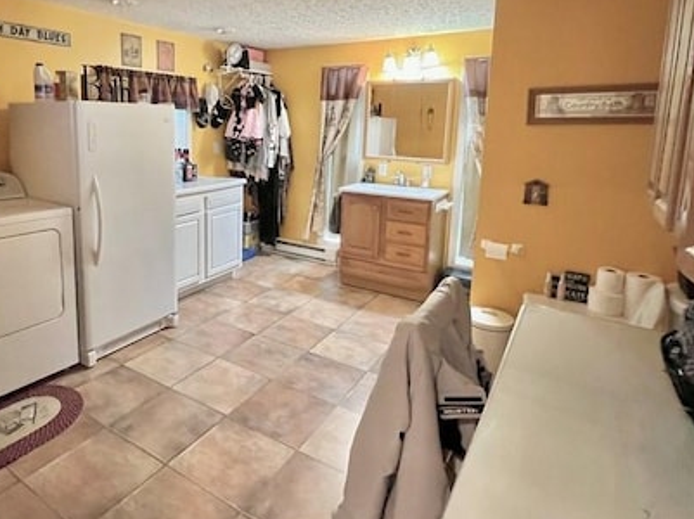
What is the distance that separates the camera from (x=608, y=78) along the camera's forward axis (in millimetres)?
2321

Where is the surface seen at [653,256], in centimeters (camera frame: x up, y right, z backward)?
(4, 143, -245)

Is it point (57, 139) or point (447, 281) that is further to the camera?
point (57, 139)

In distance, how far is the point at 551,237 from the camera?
263 centimetres

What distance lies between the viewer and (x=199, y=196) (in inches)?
147

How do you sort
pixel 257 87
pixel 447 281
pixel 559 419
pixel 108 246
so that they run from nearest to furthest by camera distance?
pixel 559 419 → pixel 447 281 → pixel 108 246 → pixel 257 87

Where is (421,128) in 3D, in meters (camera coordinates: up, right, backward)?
(1.24, 0.67, -4.30)

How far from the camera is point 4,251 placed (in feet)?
6.99

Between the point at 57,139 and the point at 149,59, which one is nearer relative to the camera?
the point at 57,139

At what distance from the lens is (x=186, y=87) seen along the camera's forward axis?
3935mm

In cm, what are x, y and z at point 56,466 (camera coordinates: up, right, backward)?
(-89, -127, -196)

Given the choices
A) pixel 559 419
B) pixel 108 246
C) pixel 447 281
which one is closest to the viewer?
pixel 559 419

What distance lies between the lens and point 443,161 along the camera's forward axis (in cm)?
428

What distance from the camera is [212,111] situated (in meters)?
4.25

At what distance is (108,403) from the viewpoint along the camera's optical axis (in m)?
2.40

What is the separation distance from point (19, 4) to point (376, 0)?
2.32 m

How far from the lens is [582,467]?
116 centimetres

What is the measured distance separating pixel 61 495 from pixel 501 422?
1.71 meters

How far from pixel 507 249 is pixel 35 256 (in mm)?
2589

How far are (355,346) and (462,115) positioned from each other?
2.23 metres

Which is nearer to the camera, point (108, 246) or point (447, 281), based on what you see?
point (447, 281)

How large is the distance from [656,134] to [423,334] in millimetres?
1211

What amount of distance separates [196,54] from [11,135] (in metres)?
1.95
